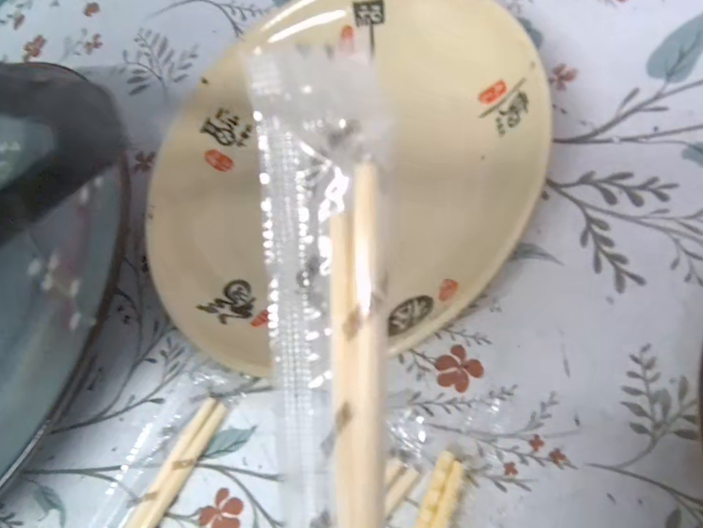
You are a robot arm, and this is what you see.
What's the camera's distance to point (x=569, y=268)? Roughly is fine. Answer: 193 mm
Given point (x=188, y=8) and point (x=137, y=499), return the one closer to the camera. Answer: point (x=137, y=499)
Tell me the distance from the camera to point (x=684, y=224). Roughly is fine. Answer: 185 mm
In this picture, how far from the camera is point (x=222, y=428)? Roughly is fine. Answer: 215 mm
From where the camera is, is point (x=645, y=117) the more distant one compared to point (x=97, y=408)? (Y/N) Answer: N
Could you tell me how far apart point (x=569, y=268) and point (x=97, y=408) really are? Roughly is fine. Answer: 178 mm
Estimate how far point (x=684, y=224) lies from point (x=645, y=117) in the physical scene. Roughly is fine. Answer: 39 mm
Work out how far point (x=222, y=428) is from point (x=137, y=499). Roughly is fine. Answer: 37 mm
